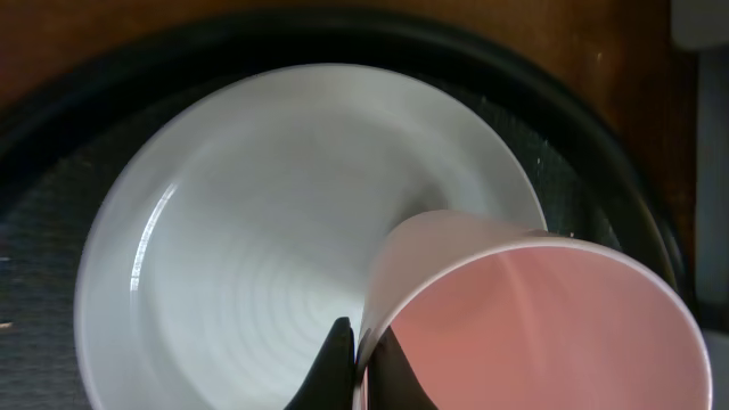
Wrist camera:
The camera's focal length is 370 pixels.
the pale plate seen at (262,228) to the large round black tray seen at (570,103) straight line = 149 mm
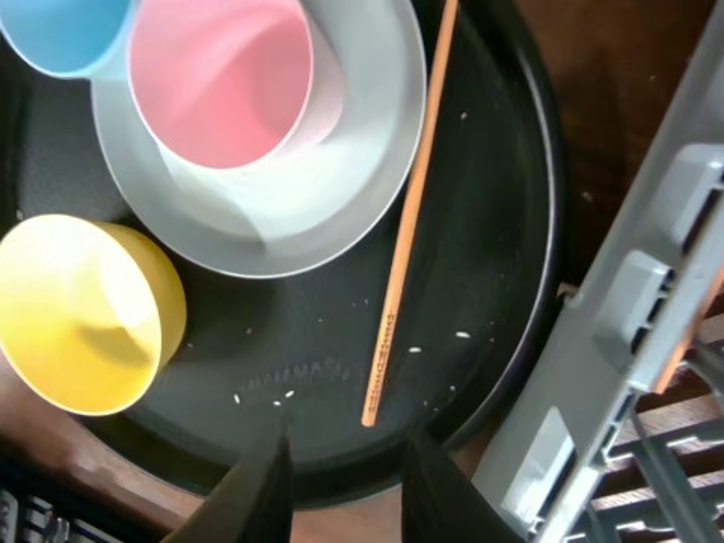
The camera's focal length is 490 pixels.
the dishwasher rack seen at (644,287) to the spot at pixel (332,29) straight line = 187 mm
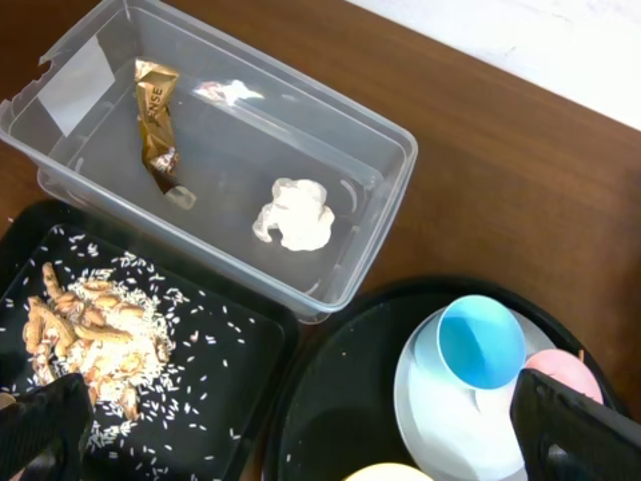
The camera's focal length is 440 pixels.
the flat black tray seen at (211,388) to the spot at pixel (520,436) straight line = 340 mm
